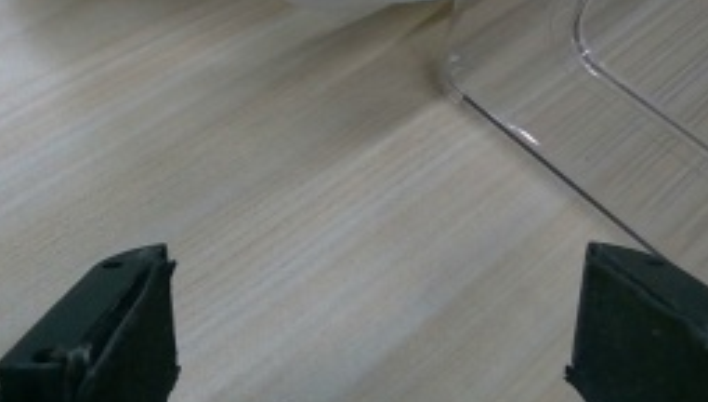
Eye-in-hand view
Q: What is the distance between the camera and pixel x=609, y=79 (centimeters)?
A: 19.3 centimeters
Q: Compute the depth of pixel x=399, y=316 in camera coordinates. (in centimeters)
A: 14.1 centimeters
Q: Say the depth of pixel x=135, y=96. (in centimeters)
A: 17.0 centimeters
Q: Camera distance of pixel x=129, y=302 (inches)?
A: 3.1 inches
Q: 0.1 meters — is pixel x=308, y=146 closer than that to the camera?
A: No
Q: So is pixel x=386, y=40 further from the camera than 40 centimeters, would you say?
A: No
